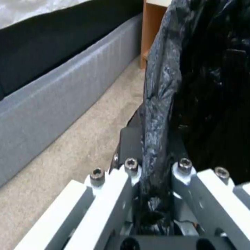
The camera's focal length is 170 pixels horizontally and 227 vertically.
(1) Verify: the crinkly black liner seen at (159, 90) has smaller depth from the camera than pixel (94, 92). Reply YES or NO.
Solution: YES.
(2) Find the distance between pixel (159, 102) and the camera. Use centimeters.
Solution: 10.4 centimeters.
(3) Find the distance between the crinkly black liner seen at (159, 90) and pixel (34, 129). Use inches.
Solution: 22.0 inches.
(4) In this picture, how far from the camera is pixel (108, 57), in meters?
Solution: 0.805 meters.
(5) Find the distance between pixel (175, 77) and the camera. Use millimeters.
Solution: 107 millimeters.
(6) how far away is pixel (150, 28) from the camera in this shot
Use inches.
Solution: 37.9 inches.
